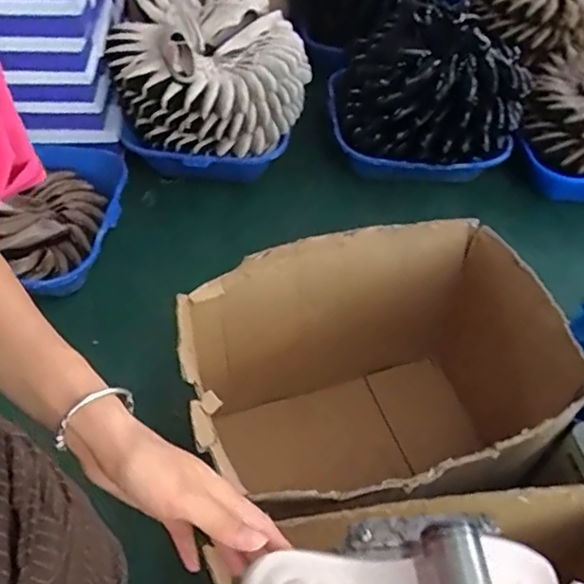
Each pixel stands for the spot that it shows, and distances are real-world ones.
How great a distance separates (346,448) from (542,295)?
574 mm

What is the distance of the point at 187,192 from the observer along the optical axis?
200.8 cm

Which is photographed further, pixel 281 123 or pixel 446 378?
pixel 281 123

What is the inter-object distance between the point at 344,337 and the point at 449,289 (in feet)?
0.927

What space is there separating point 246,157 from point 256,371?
0.798 meters

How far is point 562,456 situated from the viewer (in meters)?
1.141

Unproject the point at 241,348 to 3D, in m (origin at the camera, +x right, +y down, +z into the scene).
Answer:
(-0.115, 0.128, 1.402)

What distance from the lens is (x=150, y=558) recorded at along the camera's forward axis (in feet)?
2.694

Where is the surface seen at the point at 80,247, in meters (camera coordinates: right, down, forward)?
(-0.600, -0.126, 1.759)

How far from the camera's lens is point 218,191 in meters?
2.004

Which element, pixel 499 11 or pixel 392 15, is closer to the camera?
pixel 392 15

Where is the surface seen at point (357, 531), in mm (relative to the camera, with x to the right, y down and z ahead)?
(47, 169, 435)

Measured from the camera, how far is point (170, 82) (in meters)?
1.762

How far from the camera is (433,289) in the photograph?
4.649 ft

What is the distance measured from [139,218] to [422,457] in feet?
3.807

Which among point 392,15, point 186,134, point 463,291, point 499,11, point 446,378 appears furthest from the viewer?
point 499,11

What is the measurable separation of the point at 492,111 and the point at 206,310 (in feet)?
3.823

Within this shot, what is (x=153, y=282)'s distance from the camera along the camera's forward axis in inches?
78.21

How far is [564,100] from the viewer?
195.5 centimetres

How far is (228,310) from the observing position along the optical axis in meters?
1.282

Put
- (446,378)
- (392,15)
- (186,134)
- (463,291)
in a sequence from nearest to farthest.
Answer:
1. (463,291)
2. (446,378)
3. (186,134)
4. (392,15)

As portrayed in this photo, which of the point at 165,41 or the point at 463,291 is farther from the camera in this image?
the point at 165,41

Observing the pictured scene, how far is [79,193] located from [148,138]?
0.286 meters
